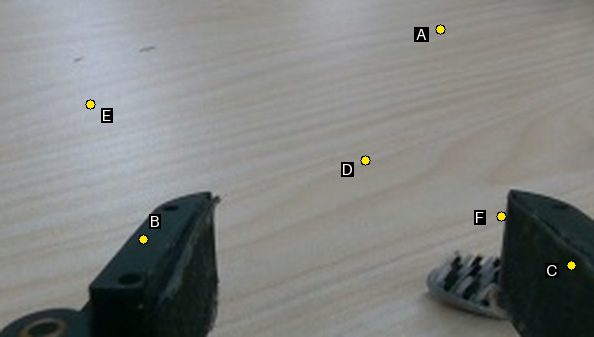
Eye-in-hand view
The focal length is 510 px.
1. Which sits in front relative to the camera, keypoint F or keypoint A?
keypoint F
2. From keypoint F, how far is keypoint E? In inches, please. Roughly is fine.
7
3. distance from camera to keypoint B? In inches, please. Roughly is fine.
3
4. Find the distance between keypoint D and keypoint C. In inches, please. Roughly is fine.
5
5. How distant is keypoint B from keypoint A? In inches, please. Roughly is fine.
10
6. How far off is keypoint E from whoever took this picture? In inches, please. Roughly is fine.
9
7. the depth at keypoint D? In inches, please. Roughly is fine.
8
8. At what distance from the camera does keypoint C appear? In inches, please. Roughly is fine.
3
